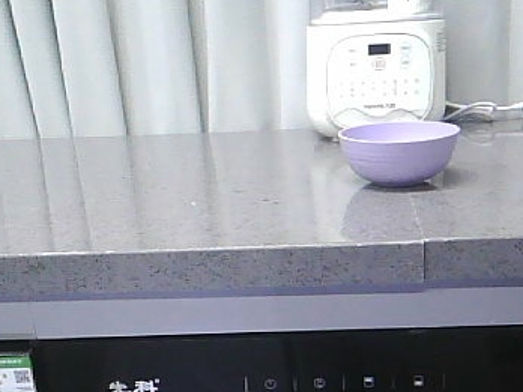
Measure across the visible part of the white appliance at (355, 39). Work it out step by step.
Actual size ≈ 19.2 cm
Endpoints: (307, 39), (444, 39)
Size in the image = 444 − 307 = 137 px
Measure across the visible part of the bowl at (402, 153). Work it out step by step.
Actual size ≈ 11.4 cm
Endpoints: (345, 156), (452, 151)
Size in the image = √((452 − 345)² + (156 − 151)²) = 107 px
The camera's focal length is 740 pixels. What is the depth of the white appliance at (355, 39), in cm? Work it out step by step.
Depth = focal length × actual size / size in the image = 740 × 19.2 / 137 = 103.7 cm
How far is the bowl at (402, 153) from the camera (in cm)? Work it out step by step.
Depth = focal length × actual size / size in the image = 740 × 11.4 / 107 = 78.8 cm
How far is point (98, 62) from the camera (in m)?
1.248
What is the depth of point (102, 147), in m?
1.188
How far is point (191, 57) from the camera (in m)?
1.250
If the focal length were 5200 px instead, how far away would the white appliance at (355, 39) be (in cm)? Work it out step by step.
Depth = focal length × actual size / size in the image = 5200 × 19.2 / 137 = 728.8 cm
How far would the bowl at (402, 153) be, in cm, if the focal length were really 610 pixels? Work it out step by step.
Depth = focal length × actual size / size in the image = 610 × 11.4 / 107 = 65.0 cm
